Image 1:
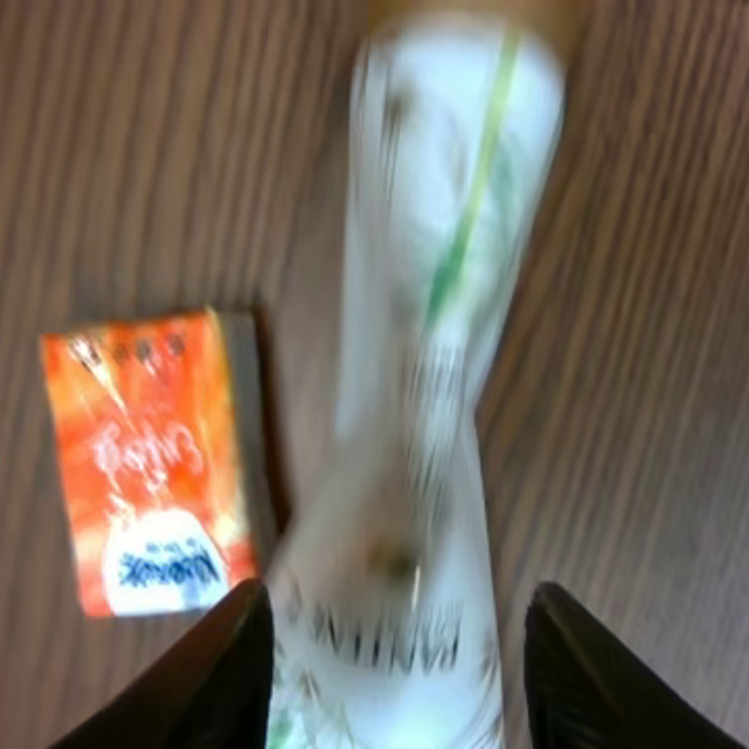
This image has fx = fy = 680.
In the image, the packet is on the left.
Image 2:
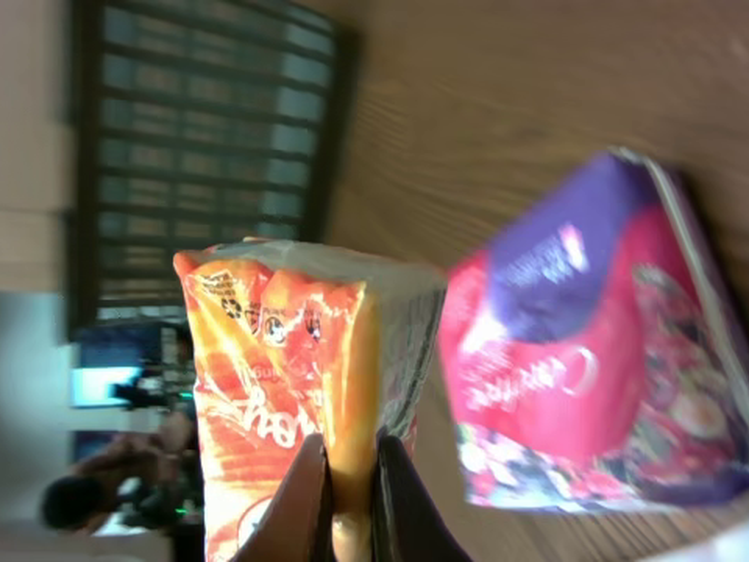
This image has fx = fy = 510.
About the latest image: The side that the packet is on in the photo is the right.
